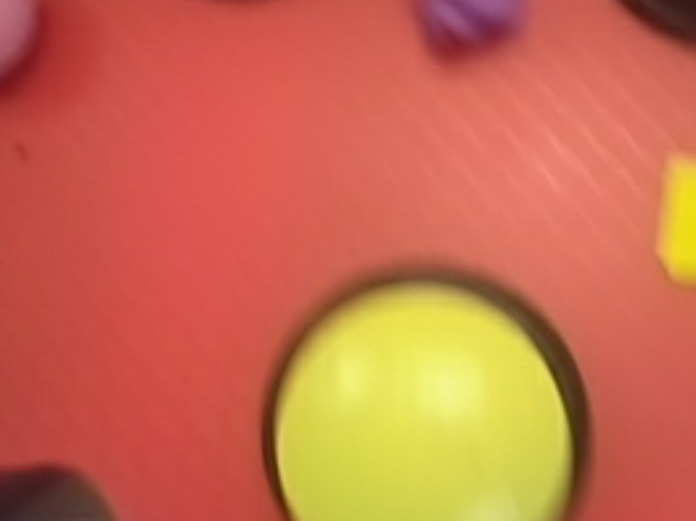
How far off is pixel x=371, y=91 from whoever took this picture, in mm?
roughly 254 millimeters
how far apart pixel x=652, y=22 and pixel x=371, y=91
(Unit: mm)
roughly 85 millimeters
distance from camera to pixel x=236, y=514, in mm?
roughly 247 millimeters
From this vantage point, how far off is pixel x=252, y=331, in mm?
roughly 252 millimeters
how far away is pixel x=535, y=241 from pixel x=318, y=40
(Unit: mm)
roughly 87 millimeters
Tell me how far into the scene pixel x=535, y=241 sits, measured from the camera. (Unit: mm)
roughly 242 millimeters
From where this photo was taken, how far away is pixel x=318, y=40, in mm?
roughly 258 millimeters
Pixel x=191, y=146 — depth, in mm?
roughly 260 millimeters
